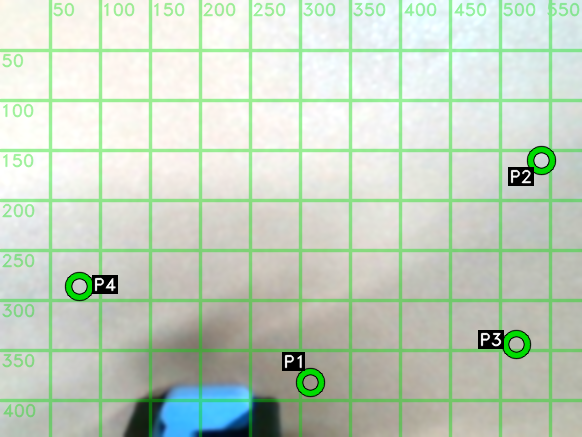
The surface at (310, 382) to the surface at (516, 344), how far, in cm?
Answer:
5.6 centimeters.
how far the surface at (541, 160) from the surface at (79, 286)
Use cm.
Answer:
12.5 centimeters.
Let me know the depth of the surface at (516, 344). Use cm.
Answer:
15.8 centimeters.
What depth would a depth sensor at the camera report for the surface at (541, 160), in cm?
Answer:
15.2 centimeters.
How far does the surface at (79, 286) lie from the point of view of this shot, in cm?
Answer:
14.8 centimeters.
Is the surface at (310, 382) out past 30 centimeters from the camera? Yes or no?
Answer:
No.
